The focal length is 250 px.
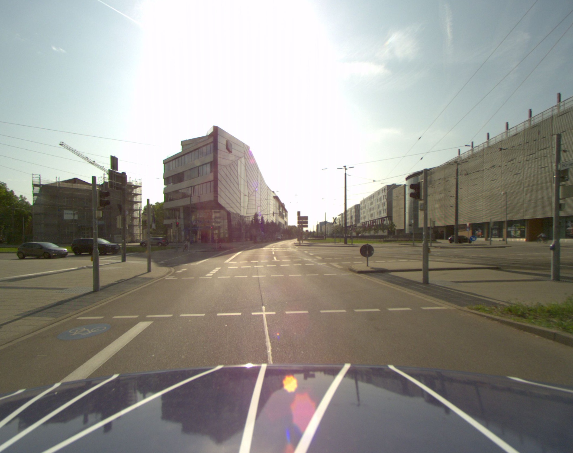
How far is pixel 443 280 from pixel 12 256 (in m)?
35.5

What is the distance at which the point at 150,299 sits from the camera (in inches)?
264

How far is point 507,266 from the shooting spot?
545 inches

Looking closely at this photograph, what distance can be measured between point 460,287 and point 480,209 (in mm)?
70787

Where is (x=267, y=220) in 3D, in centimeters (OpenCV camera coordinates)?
(-633, -159, 7421)

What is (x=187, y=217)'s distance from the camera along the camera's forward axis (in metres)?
55.4

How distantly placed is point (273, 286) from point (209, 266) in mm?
7086

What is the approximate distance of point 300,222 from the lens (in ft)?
154

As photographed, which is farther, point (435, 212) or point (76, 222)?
point (435, 212)

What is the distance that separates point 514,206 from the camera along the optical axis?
54.9 m

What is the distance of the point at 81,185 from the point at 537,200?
91780mm

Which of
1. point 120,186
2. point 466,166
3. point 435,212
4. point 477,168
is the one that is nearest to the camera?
point 120,186

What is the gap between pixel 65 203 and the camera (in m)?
50.9

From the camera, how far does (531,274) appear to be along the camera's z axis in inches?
428

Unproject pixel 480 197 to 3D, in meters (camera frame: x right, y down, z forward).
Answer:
(46.72, -6.76, 65.64)

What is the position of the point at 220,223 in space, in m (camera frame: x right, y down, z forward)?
(-15.76, -0.54, 56.27)

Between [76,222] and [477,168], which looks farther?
[477,168]

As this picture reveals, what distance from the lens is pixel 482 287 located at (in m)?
7.92

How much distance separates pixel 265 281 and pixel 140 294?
13.9 feet

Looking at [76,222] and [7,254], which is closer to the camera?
[7,254]

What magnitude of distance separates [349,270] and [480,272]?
16.3ft

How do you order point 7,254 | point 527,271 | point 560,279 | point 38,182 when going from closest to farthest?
point 560,279, point 527,271, point 7,254, point 38,182

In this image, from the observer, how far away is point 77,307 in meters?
5.63
